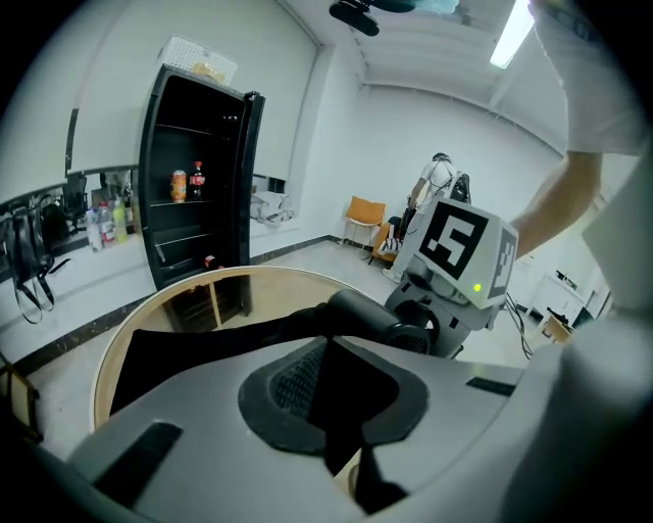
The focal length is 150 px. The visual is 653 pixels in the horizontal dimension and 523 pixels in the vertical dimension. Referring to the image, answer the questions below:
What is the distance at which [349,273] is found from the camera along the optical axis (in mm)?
1593

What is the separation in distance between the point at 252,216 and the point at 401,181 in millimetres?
2037

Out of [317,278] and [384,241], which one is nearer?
[317,278]

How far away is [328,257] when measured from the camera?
1.854m

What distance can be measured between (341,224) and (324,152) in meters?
1.144

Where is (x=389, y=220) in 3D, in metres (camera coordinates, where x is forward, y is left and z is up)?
(2.191, -0.917, 0.587)

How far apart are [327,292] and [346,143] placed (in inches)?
95.30

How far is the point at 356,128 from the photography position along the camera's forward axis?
6.503ft

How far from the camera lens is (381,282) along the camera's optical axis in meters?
1.537

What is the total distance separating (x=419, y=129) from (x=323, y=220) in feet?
6.585

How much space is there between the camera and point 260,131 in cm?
103.8

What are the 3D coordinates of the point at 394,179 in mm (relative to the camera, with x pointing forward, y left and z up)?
(2028, -976, 1180)

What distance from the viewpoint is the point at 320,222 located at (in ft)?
7.114

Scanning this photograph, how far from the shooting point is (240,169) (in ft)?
1.666

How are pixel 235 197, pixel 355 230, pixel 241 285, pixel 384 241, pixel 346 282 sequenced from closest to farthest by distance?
pixel 241 285 < pixel 235 197 < pixel 346 282 < pixel 384 241 < pixel 355 230

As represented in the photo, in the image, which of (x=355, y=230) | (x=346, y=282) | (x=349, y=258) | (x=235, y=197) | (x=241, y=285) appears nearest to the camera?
(x=241, y=285)

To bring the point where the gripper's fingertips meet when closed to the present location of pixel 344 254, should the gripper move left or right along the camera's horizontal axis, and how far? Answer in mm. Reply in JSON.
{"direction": "right", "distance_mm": 212}

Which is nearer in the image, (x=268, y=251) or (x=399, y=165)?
(x=268, y=251)

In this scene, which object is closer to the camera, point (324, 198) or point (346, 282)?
point (346, 282)

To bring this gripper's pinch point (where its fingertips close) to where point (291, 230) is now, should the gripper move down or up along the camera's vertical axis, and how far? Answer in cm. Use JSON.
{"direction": "up", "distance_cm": 36.6}

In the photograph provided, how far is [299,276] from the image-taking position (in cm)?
47.6

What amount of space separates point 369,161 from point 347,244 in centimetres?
136.3

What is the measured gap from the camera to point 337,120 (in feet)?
5.188

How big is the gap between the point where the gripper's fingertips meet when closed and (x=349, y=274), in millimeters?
1474

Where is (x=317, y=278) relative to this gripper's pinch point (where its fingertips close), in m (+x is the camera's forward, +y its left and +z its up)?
(0.368, 0.040, -0.007)

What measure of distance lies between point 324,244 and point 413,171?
5.638 feet

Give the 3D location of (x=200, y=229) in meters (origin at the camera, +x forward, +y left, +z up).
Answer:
(0.653, 0.655, 0.153)
